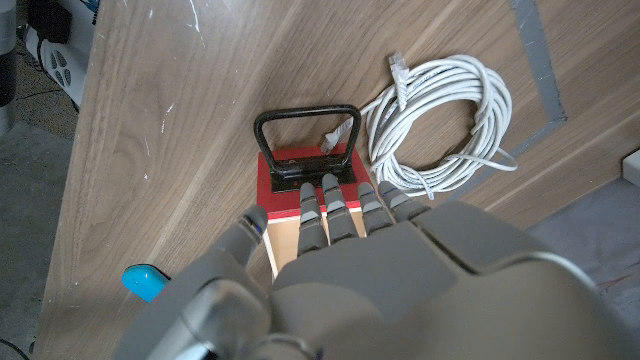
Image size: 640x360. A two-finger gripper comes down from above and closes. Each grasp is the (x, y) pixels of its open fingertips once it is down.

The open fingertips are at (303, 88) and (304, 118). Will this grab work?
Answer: Yes

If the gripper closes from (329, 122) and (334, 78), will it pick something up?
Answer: Yes

